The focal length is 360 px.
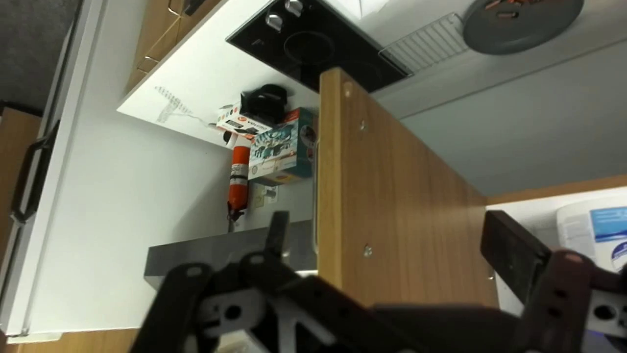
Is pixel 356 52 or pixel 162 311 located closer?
pixel 162 311

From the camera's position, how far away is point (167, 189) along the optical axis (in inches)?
63.04

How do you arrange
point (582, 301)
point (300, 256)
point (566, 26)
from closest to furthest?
point (582, 301) < point (300, 256) < point (566, 26)

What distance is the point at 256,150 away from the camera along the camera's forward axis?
1.511m

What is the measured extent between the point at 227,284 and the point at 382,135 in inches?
9.54

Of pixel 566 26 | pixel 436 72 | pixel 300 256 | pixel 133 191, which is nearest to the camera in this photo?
pixel 300 256

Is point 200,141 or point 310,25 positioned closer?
point 310,25

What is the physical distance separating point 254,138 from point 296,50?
1.833 feet

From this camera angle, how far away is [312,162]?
1363 millimetres

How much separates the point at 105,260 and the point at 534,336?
1594 millimetres

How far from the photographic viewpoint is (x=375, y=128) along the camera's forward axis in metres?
0.317

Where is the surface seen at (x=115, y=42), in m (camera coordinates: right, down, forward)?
(-0.865, -0.587, 1.559)

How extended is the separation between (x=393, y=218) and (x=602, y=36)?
35.15 inches

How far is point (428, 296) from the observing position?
0.346 meters

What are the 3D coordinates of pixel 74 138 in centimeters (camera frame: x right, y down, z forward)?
(-93.2, -15.2, 139.2)

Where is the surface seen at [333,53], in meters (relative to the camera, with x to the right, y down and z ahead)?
(0.055, -0.368, 1.060)

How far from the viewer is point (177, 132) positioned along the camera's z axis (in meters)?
1.669

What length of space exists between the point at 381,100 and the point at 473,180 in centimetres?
43.8

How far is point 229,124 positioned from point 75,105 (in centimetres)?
61.0

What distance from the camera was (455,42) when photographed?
994 millimetres

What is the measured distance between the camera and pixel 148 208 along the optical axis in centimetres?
153.0

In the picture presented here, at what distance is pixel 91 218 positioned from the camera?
4.531 feet
